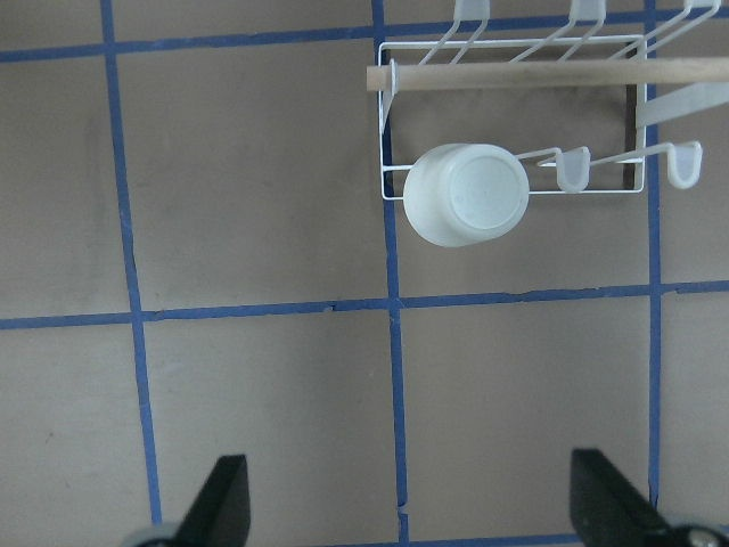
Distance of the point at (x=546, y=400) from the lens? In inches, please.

19.4 inches.

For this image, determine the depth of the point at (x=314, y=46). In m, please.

0.462 meters.

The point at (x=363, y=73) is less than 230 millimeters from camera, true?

No.

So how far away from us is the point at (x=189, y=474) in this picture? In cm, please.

50.5 centimeters.

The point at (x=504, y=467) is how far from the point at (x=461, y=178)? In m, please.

0.313 meters.

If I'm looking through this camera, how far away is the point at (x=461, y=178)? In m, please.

0.316 meters.

